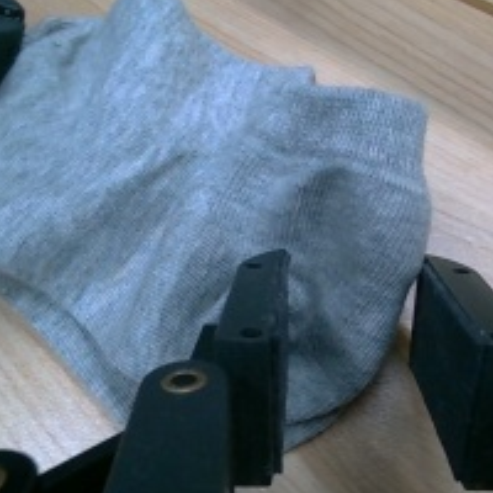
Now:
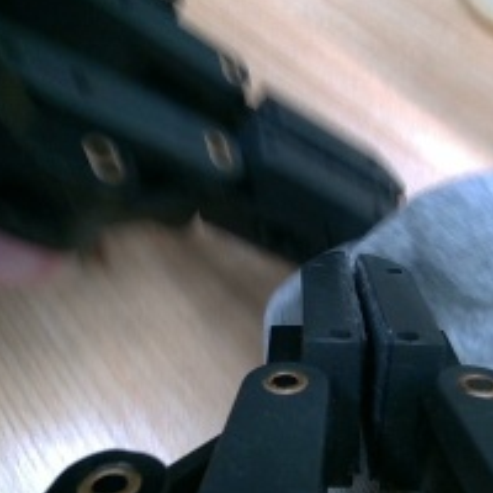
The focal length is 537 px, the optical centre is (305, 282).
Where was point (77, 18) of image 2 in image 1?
moved
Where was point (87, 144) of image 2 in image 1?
moved
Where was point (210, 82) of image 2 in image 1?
moved
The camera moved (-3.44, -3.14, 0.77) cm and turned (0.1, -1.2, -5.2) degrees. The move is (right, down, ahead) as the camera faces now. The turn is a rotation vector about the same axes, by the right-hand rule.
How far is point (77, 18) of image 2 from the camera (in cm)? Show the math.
In image 1: it moved, so can't triangulate
Estimated depth ~ 9.2 cm
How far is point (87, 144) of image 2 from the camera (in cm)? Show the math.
In image 1: it moved, so can't triangulate
Estimated depth ~ 8.2 cm
